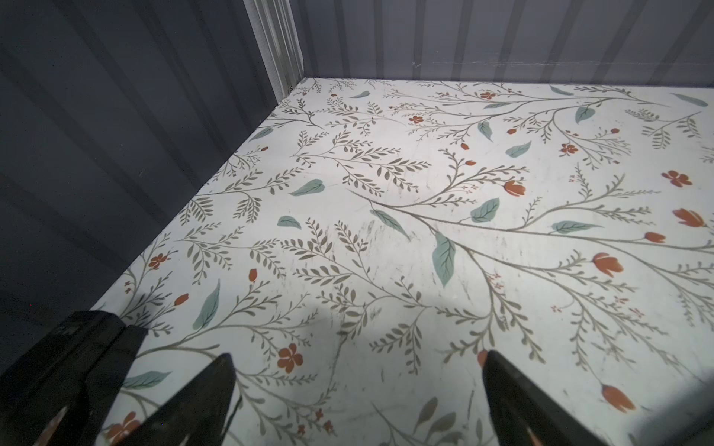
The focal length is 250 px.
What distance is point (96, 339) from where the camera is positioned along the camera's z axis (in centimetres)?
13.7

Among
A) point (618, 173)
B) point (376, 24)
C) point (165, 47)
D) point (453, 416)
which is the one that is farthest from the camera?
point (376, 24)

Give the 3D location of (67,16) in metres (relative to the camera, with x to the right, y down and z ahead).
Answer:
(-0.223, -0.150, 0.193)

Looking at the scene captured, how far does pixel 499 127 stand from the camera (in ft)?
0.848

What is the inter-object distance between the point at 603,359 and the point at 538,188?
12.0 centimetres

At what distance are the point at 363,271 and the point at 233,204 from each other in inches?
5.52

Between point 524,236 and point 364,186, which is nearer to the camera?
point 524,236

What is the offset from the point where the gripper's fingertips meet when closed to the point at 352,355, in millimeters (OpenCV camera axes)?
(-2, 20, 48)

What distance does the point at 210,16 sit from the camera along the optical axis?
12.02 inches

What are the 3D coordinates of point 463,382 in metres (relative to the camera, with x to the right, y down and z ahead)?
(0.055, 0.077, 0.129)

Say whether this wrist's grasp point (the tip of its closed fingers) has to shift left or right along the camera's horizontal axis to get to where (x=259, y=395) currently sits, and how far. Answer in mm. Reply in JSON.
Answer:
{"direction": "left", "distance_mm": 53}

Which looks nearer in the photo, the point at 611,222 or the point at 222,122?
the point at 611,222

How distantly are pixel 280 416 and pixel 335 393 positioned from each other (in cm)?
3.0

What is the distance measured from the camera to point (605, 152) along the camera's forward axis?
218mm

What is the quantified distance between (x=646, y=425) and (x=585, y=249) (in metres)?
0.091

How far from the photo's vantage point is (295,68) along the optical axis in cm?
42.2

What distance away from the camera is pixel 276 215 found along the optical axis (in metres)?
0.217

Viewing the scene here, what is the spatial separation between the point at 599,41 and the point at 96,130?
0.529 m

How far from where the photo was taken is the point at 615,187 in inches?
7.64

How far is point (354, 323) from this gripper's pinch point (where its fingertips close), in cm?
5.9

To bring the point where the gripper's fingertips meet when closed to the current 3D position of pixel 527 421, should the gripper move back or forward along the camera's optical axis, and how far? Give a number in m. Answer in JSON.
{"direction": "back", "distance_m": 0.024}

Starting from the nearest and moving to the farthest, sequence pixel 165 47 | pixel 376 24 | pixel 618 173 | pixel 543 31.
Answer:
pixel 618 173 → pixel 165 47 → pixel 543 31 → pixel 376 24

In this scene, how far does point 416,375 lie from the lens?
0.133 m

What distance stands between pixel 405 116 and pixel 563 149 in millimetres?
155

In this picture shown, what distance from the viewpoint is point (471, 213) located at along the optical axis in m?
0.195

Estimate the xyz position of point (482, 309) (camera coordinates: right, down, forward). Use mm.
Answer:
(76, 48, 150)

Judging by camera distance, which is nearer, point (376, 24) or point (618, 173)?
point (618, 173)
